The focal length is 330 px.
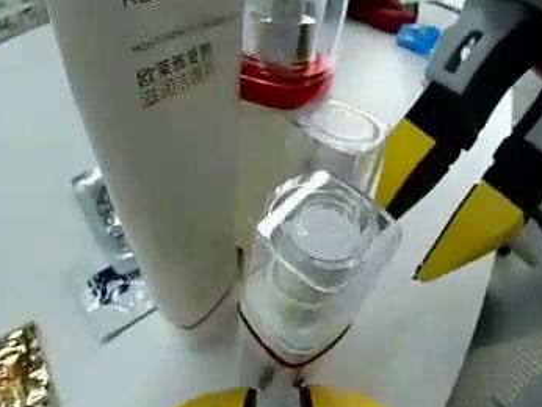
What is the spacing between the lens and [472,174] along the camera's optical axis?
0.32 meters

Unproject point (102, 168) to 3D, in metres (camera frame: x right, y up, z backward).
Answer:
(-0.041, 0.010, -0.073)

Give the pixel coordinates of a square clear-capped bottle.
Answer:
[314,271]

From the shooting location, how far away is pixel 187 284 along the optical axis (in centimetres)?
11.5

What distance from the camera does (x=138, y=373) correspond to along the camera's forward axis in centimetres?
14.5

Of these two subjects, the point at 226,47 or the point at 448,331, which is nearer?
the point at 226,47

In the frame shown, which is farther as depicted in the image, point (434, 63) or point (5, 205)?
point (5, 205)

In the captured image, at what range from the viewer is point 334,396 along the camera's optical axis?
0.289 ft

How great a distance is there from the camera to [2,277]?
16.9 centimetres

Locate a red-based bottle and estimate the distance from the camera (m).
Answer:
(285, 33), 0.096 m

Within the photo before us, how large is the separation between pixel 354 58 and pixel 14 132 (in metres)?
0.52

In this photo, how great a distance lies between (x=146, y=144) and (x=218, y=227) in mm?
47

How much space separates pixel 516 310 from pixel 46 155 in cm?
41.6

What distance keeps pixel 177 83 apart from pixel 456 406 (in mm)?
207

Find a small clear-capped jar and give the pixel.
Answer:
[342,143]

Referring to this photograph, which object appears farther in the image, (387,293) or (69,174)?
(69,174)

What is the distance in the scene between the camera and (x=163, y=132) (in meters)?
0.07

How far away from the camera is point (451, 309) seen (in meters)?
0.19

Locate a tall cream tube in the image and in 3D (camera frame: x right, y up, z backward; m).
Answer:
(149, 96), at (-0.025, 0.023, -0.065)

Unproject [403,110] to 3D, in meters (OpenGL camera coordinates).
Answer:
(0.171, 0.125, -0.398)

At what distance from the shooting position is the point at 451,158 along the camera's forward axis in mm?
130
